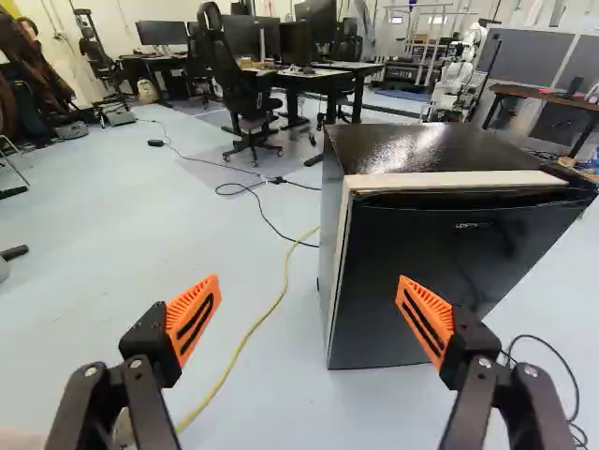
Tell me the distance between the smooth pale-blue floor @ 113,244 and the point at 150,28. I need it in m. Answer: 3.72
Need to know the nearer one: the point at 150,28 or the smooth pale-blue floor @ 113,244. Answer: smooth pale-blue floor @ 113,244
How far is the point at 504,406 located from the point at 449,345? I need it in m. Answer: 0.03
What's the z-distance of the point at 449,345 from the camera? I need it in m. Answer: 0.11
